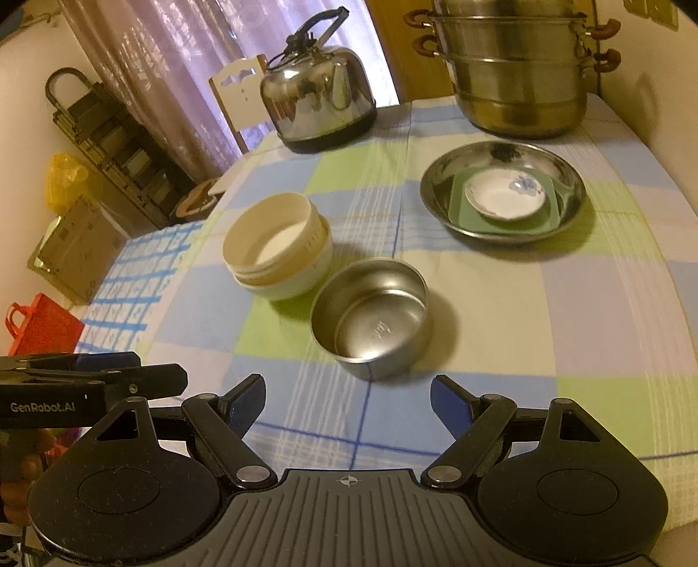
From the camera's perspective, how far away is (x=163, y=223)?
192.9cm

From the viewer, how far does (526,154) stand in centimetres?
37.0

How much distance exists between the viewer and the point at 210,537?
0.04 metres

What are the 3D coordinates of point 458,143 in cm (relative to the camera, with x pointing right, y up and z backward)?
(18.6, 26.8, -48.1)

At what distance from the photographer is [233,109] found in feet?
4.75

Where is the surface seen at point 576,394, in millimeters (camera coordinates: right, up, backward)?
(192, -77, -218)

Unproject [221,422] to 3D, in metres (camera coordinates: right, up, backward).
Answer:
(-0.033, -0.031, -0.077)

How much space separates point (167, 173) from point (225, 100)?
2.956 feet

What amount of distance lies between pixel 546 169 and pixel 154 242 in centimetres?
145.4

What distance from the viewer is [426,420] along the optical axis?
0.26 meters

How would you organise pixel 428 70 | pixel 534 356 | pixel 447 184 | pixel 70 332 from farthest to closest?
pixel 70 332
pixel 428 70
pixel 447 184
pixel 534 356

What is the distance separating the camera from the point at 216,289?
1.486 feet

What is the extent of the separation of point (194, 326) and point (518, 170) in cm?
49.1

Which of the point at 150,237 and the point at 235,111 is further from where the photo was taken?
the point at 235,111

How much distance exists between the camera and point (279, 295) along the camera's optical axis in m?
0.34

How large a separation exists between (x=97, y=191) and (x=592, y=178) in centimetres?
221.1

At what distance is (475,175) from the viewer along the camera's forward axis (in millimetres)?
377

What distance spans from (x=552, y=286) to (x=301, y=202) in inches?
11.21

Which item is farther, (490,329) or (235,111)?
(235,111)

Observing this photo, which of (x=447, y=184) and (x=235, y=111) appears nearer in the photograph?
(x=447, y=184)

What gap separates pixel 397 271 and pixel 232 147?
1839mm

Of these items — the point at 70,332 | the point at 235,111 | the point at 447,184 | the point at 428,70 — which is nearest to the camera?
the point at 447,184

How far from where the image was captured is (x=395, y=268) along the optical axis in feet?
1.04
